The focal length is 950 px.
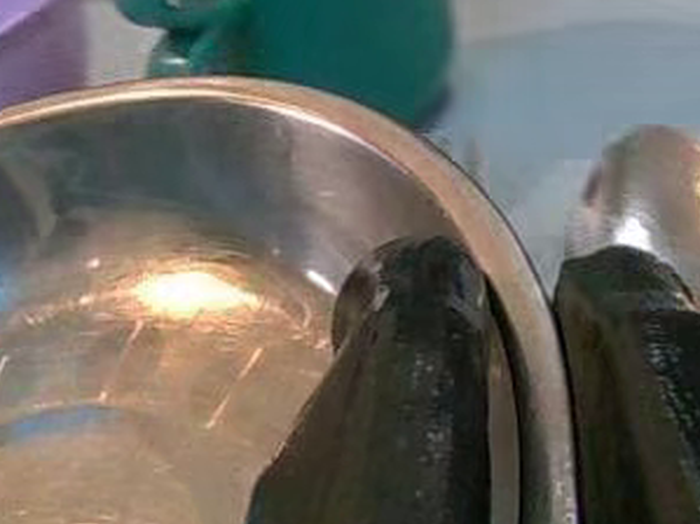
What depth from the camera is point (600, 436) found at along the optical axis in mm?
74

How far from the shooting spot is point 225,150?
15.5 centimetres

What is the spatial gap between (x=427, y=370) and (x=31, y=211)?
11.7 centimetres

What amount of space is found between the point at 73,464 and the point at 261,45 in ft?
0.41

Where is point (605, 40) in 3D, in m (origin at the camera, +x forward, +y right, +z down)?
(0.298, 0.082, -0.071)

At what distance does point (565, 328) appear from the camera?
0.09 m

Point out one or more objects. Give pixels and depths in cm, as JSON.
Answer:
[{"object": "metal spoon", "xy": [666, 200], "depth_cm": 18.5}]

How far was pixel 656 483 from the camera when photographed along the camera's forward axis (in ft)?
0.21

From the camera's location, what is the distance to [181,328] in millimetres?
164

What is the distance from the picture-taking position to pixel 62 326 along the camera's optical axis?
173 mm

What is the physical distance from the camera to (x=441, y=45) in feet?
0.87

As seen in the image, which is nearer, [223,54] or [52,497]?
[52,497]

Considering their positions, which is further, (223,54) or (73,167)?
(223,54)

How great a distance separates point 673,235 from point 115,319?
0.340ft

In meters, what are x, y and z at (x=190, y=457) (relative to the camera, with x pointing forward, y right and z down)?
(0.145, -0.023, 0.029)

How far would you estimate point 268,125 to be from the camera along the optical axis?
145 millimetres

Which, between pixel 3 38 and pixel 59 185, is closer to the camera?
pixel 59 185

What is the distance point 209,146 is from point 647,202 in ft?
0.28
